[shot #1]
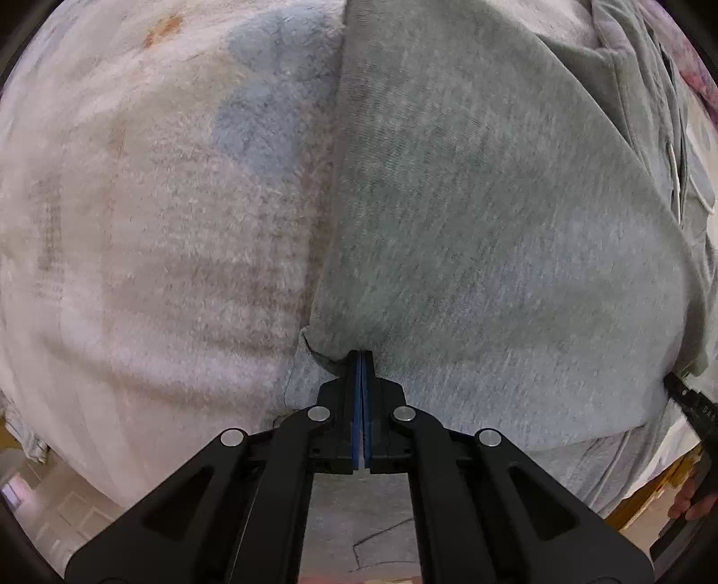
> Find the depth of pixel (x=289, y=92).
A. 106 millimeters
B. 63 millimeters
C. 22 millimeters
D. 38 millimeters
A.
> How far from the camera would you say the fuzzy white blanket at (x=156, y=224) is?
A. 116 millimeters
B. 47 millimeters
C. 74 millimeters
A.
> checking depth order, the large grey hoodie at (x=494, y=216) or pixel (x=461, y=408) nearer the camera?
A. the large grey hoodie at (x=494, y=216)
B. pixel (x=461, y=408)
A.
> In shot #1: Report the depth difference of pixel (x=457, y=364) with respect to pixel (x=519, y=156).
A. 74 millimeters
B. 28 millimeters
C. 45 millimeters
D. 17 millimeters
B.
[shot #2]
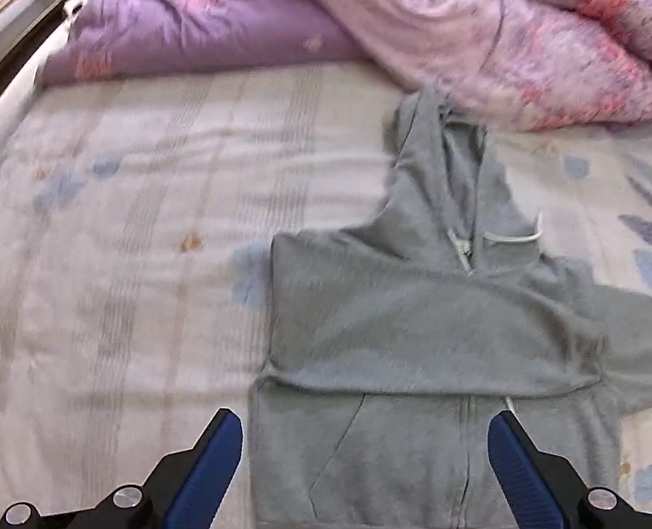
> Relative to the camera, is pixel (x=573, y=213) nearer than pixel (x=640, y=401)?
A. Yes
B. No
B.
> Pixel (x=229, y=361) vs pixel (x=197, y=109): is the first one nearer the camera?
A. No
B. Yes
B.
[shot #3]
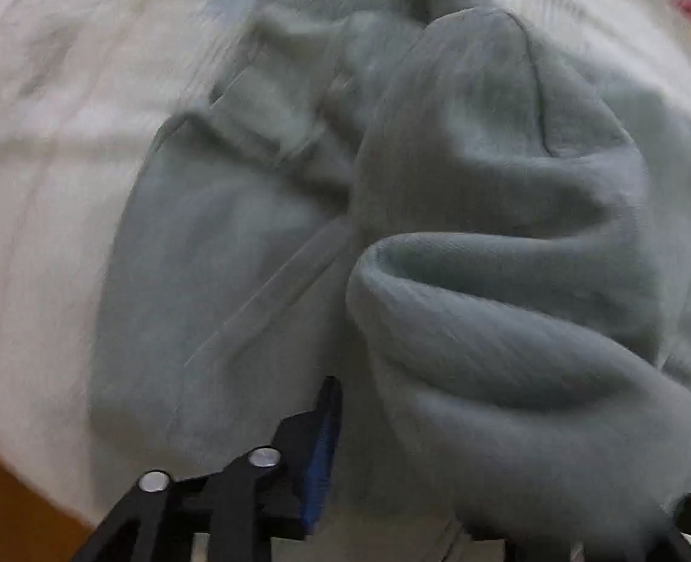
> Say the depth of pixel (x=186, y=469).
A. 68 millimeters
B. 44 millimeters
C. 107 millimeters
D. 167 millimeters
D.
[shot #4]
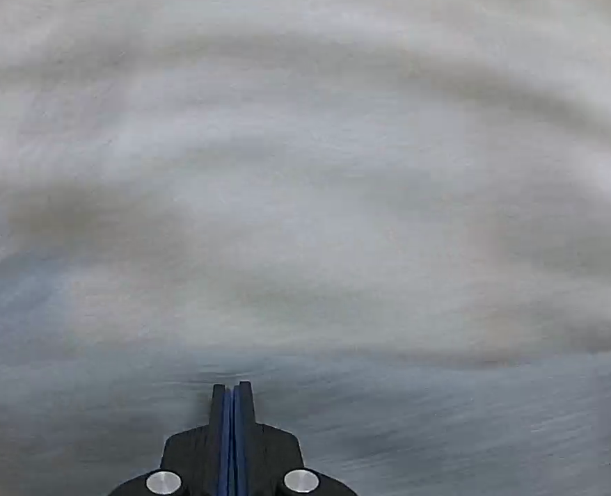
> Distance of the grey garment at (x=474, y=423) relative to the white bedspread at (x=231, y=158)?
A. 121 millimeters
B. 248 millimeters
A.
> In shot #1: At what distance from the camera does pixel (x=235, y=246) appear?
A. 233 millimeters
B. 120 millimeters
B.
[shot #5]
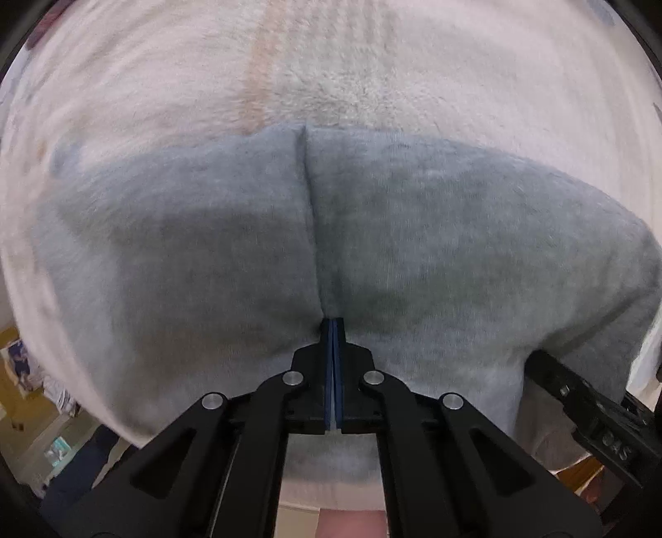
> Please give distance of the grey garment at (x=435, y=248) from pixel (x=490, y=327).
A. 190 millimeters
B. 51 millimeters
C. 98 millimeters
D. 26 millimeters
B.
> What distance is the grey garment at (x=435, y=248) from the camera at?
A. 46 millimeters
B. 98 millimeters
B.
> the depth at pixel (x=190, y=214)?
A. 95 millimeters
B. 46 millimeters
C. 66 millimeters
A.
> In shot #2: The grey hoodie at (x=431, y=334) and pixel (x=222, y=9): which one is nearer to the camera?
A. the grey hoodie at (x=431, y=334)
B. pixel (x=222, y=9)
A.
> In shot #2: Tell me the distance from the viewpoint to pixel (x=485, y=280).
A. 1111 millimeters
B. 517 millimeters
B.
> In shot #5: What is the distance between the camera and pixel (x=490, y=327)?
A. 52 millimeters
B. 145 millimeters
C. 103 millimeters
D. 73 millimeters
C.
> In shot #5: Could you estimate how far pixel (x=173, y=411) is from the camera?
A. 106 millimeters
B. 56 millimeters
A.
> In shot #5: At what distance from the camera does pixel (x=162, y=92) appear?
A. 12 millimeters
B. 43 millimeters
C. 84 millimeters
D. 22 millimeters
C.
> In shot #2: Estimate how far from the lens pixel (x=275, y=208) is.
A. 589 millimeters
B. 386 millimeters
A.
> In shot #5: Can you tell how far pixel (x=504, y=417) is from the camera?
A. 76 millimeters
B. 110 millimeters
B.
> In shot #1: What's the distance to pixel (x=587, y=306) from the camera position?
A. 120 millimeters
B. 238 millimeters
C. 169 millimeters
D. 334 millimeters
A.
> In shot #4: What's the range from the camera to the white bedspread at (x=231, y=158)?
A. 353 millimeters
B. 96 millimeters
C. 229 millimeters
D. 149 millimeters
D.
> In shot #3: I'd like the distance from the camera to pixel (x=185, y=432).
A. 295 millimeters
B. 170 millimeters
B.
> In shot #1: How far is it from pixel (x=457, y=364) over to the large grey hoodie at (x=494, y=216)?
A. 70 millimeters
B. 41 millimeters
A.
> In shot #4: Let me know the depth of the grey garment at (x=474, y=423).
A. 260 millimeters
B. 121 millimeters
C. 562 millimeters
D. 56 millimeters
B.
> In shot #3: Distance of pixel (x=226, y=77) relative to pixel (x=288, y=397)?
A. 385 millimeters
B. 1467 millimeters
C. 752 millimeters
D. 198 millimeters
D.
